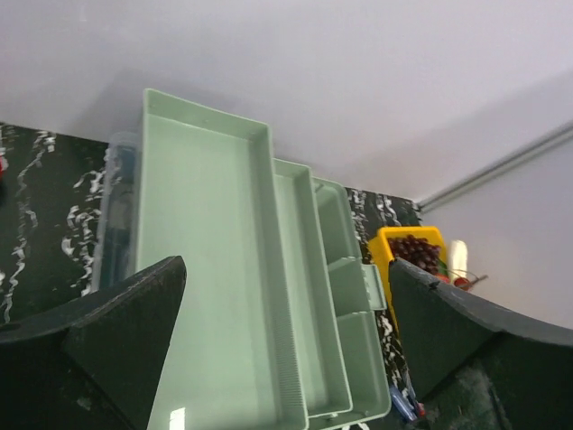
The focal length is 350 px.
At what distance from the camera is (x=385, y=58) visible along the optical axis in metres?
0.53

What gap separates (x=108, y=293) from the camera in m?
0.10

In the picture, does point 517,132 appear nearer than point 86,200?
No

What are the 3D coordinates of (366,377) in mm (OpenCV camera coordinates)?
(139, 281, 604)

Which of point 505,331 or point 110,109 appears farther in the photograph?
point 110,109

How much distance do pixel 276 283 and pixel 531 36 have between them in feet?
1.78

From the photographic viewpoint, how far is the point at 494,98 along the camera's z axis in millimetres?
669

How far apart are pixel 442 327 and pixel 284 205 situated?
19.93 inches

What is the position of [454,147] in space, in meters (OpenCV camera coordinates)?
(0.395, -0.158, 0.822)

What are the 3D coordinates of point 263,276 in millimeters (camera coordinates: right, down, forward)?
(-28, 76, 433)

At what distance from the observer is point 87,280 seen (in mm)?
501

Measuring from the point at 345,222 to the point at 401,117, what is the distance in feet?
0.75

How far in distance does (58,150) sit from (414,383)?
24.35 inches

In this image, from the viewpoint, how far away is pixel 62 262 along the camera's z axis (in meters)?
0.49

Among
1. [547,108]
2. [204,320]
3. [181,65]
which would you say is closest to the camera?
[204,320]

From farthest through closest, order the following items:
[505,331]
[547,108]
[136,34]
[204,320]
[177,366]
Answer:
[547,108]
[136,34]
[204,320]
[177,366]
[505,331]

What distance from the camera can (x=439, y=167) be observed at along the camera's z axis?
0.91m

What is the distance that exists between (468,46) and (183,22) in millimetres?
421

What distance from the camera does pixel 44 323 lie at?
0.249ft

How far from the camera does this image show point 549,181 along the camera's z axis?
2.753ft

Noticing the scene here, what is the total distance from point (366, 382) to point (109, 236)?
0.49 meters

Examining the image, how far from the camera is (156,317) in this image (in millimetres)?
118

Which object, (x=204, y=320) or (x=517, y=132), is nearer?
(x=204, y=320)
